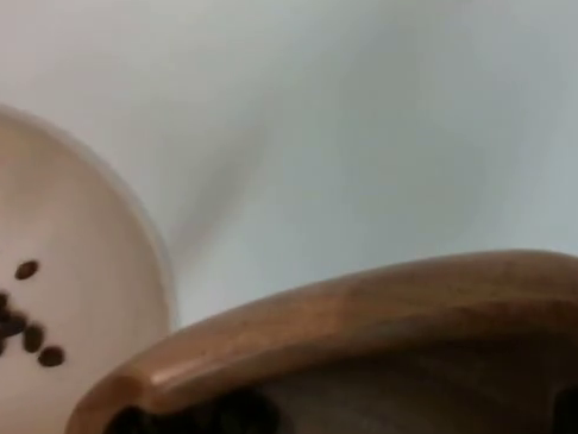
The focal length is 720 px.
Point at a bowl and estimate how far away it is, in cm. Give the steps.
Position in the image: (54, 208)
Opposite edges: (13, 306), (171, 306)
Apparent span = 171 − 13 = 158 px
Physical span ≈ 8.2 cm
Depth = focal length × physical span ÷ apparent span = 720 × 8.2 ÷ 158 = 37.4 cm
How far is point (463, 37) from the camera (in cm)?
44.1
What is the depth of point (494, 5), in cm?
44.6
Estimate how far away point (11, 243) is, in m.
0.39
